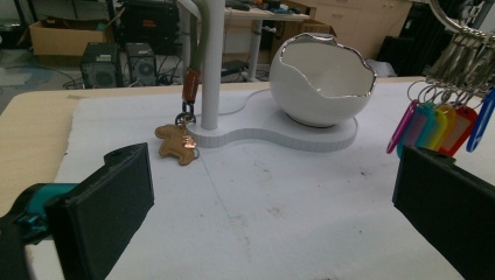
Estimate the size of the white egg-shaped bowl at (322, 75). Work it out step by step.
Physical size ≈ 12.7 cm
Edges: (283, 44), (354, 115)
Size in the image = sqrt((354 - 283)^2 + (115 - 44)^2) = 100 px
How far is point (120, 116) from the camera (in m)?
0.330
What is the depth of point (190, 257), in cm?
18.2
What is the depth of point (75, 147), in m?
0.267
